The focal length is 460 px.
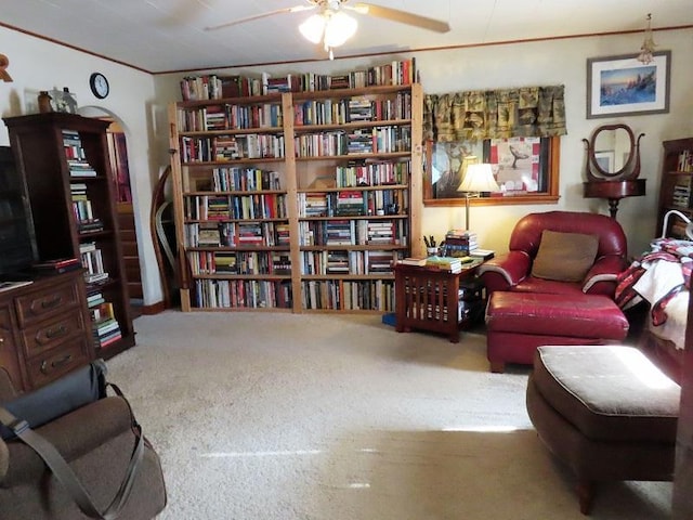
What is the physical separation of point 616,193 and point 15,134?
438cm

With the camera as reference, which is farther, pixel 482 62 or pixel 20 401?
pixel 482 62

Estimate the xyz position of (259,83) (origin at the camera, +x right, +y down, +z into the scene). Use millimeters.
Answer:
(-802, -1620, 4227)

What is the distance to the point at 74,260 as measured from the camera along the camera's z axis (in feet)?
9.74

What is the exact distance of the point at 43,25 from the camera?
3.10 metres

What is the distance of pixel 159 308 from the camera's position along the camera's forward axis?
15.1 feet

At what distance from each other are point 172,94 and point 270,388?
3.28 metres

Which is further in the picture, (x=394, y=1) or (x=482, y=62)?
(x=482, y=62)

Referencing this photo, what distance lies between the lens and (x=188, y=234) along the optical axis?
4535 millimetres

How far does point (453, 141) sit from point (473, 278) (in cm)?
126

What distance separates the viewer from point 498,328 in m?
2.79

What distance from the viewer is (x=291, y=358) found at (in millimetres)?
3225

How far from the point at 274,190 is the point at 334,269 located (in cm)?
93

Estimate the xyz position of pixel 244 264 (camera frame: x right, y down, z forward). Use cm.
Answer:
(-100, 5, 450)

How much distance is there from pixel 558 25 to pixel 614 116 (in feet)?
3.03

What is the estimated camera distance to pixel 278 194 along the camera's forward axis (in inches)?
172

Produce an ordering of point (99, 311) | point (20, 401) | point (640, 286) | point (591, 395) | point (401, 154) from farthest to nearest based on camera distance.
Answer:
point (401, 154) > point (99, 311) > point (640, 286) > point (591, 395) > point (20, 401)

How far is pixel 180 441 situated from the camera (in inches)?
87.3

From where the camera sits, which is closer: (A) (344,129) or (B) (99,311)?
(B) (99,311)

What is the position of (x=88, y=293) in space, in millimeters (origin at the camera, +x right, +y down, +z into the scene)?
(-1878, 240, 3338)

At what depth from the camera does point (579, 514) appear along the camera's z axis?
1652 millimetres

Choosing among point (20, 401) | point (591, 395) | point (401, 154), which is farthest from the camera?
point (401, 154)

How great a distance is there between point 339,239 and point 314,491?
2713 mm
